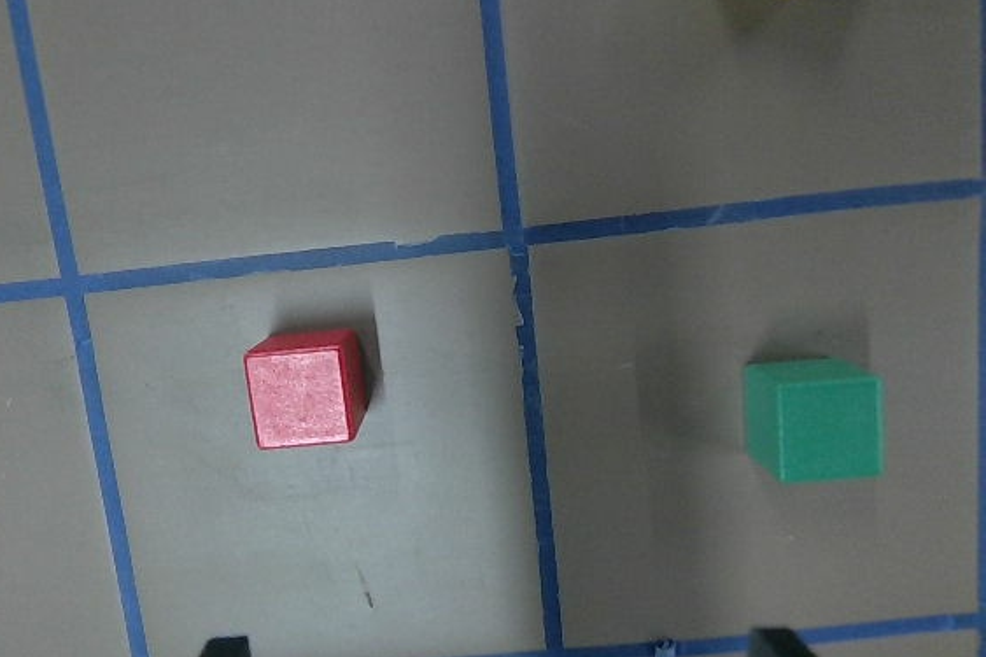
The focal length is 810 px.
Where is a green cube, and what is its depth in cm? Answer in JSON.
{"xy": [813, 409], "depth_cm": 38.7}
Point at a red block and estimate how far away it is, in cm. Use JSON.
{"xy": [307, 386], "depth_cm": 39.1}
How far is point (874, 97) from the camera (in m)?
0.40
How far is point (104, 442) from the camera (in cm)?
45.4
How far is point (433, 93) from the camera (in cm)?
41.1
